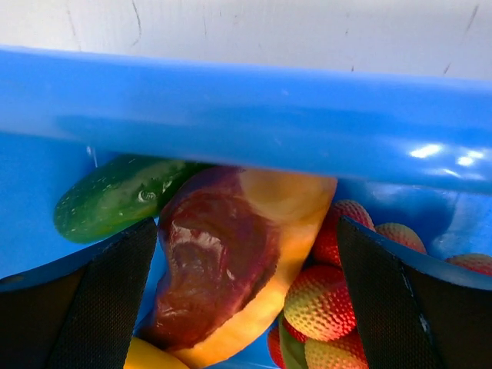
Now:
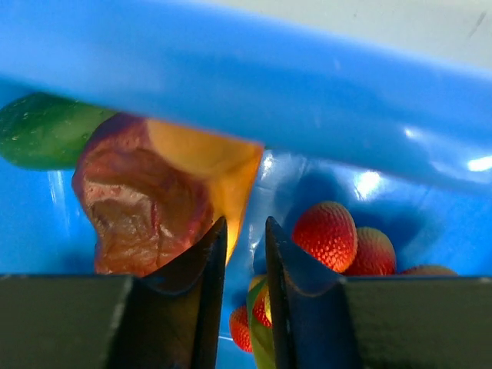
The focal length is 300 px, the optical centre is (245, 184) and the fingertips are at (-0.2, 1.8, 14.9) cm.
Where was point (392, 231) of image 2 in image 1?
[418, 224]
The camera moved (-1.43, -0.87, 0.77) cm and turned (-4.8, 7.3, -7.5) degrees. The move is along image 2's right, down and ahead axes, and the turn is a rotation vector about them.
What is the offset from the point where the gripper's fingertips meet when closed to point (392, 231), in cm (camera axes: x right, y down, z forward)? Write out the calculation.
In image 1: (418, 224)
Lens distortion: small
With the camera's turn undone = (418, 224) rotated by (4.8, -7.3, 7.5) degrees = (364, 215)
Disparity in x = 364 − 392 = -28 px
Pixels from centre = 364 − 245 = 119 px
Depth = (focal length × move right − pixels from centre × move ahead) / disparity = (300 × (-1.43) − 119 × 0.77) / (-28) = (-429 − 91.63) / (-28) = -520.63 / (-28) = 18.6 cm
Right of the camera ≈ 9.3 cm
Down from the camera ≈ 3.0 cm
From the fingertips = (right, down, depth) − fingertips = (9.3, 3.0, 18.6) − (-0.2, 1.8, 14.9) = (9.5, 1.2, 3.7) cm
Between the fingers? no
